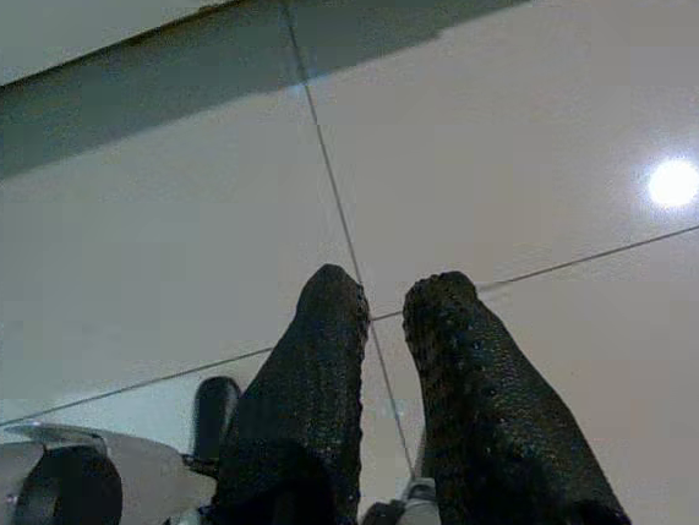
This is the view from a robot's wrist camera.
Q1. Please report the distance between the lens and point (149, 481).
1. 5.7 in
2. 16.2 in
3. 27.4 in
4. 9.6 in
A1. 2

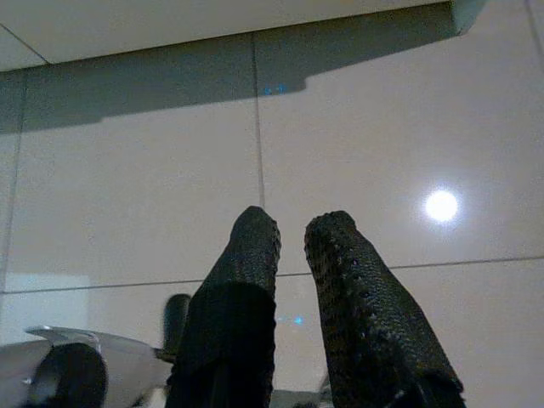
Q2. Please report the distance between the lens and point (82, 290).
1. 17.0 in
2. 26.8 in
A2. 2

